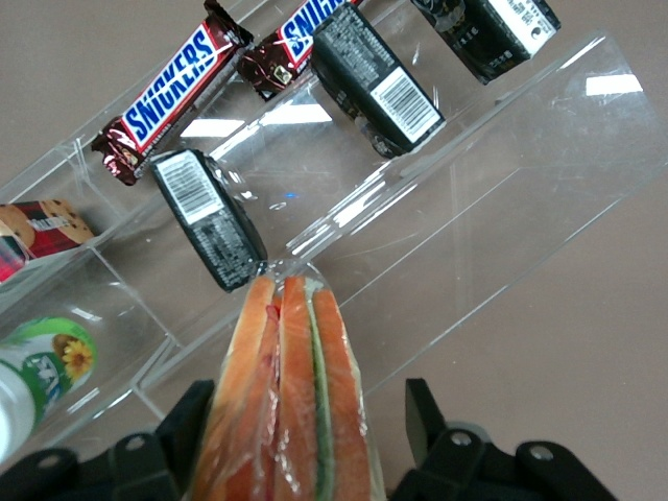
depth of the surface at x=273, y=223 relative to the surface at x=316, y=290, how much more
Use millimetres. roughly 149 millimeters
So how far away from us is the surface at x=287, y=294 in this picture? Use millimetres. roughly 184 millimeters
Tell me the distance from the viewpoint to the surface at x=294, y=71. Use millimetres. roughly 282 millimeters
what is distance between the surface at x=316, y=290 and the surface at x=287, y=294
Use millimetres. roughly 14 millimeters
